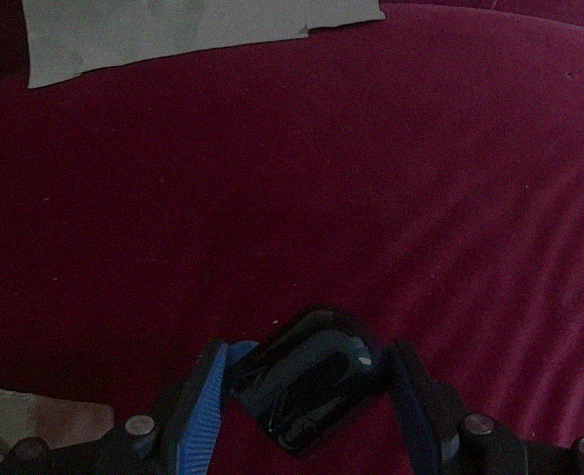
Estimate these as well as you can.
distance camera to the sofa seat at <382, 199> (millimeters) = 210
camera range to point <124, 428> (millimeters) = 71
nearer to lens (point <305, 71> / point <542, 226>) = point <542, 226>
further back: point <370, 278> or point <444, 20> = point <444, 20>
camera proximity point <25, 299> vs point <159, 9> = point <25, 299>
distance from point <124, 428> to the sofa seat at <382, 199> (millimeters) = 174
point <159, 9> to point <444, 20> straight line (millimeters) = 237
